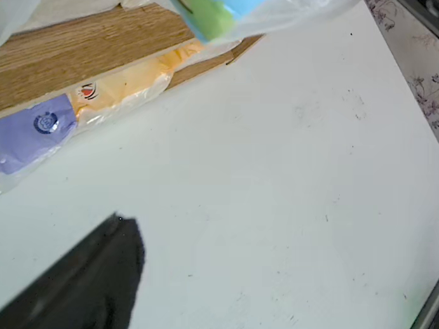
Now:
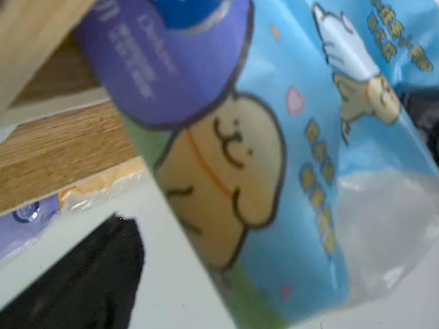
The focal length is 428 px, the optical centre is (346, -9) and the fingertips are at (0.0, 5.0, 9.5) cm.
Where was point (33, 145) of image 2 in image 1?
[46, 48]
